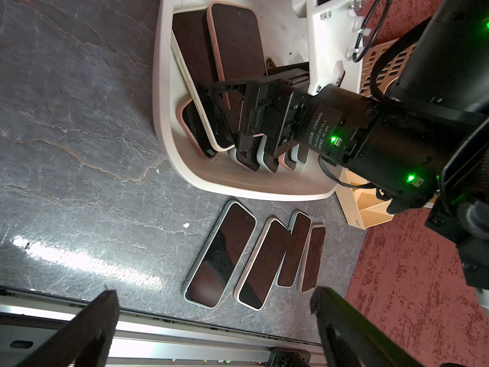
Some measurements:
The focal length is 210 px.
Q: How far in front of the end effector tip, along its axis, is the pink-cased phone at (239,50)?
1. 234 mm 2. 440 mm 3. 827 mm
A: 1. 234 mm
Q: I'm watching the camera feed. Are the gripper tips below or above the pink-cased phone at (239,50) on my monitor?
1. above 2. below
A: 2. below
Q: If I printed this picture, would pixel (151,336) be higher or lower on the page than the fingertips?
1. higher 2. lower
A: 2. lower
